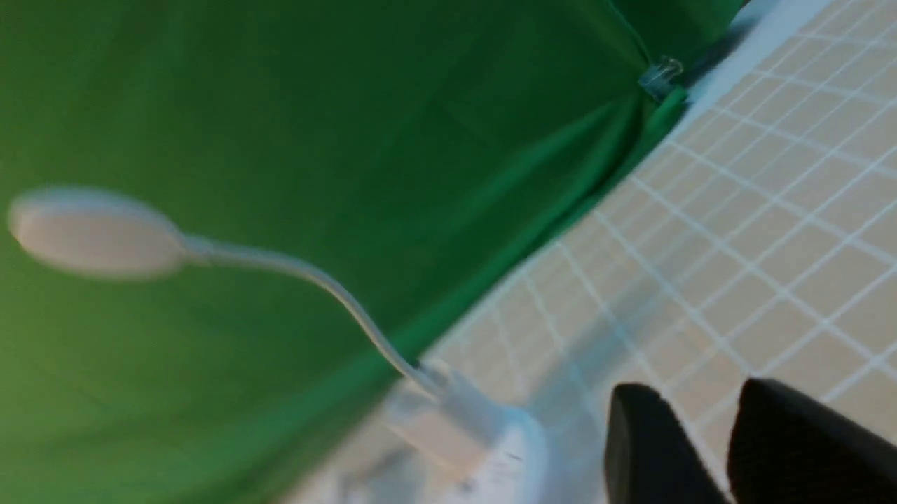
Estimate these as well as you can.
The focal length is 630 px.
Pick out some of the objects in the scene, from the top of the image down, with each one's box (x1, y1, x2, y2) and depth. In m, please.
- green cloth backdrop: [0, 0, 741, 504], 0.642 m
- metal clamp: [638, 56, 684, 103], 0.640 m
- white desk lamp: [9, 188, 562, 504], 0.439 m

